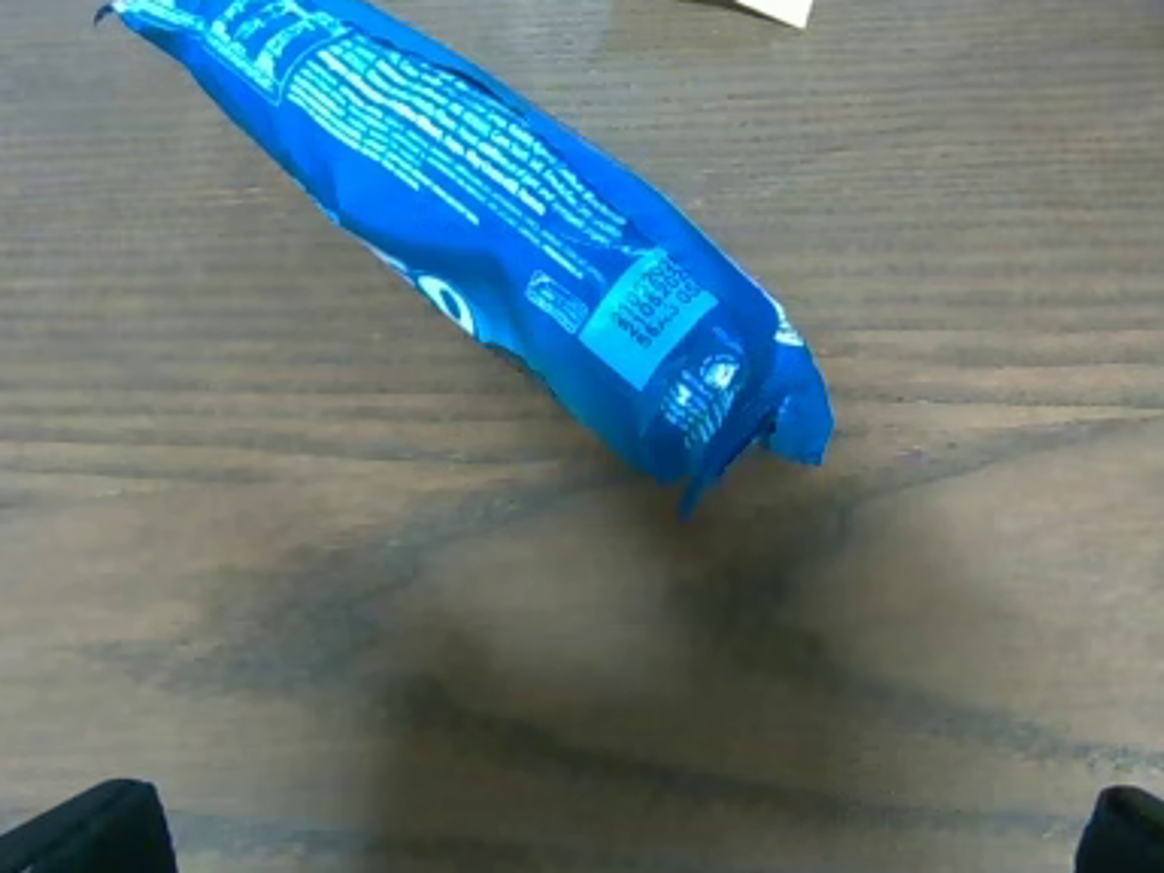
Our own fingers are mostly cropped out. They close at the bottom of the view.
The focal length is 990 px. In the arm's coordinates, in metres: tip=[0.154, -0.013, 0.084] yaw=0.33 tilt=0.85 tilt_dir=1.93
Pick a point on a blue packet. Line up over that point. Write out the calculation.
Blue packet: at (550, 250)
Where the gripper would land: (621, 867)
Offset right in the picture ≈ -0.013 m
Offset up in the picture ≈ 0.109 m
Picture right, in the arm's axes = (cos(yaw), sin(yaw)) = (cos(0.33), sin(0.33)) = (0.946, 0.324)
Picture up, in the arm's axes = (-sin(yaw), cos(yaw)) = (-0.324, 0.946)
Move = offset right × picture right + offset up × picture up = -0.013 × (0.946, 0.324) + 0.109 × (-0.324, 0.946) = (-0.048, 0.099) m
New position = tip + move = (0.154, -0.013) + (-0.048, 0.099) = (0.106, 0.086) m
Distance to move = √((-0.048)² + 0.099²) = 0.110 m
Lined up already (within 0.02 m)? 0.110 ≥ 0.02, so no
